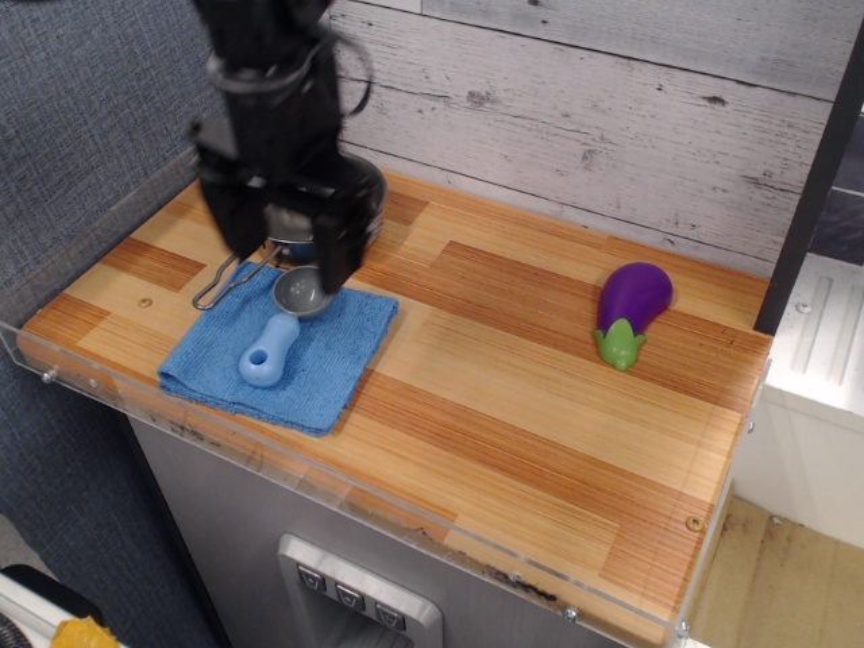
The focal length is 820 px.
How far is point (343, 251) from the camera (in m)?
0.370
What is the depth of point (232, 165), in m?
0.391
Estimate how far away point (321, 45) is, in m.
0.345
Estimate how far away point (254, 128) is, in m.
0.345
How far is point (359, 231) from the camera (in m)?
0.365
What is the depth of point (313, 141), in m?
0.365
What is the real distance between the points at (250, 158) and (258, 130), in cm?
1.9
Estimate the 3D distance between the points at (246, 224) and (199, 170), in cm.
3.9
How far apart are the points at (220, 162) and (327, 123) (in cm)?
5.5
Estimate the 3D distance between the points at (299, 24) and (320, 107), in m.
0.050
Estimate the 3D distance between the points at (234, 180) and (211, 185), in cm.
1.1
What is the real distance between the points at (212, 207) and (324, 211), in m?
0.068
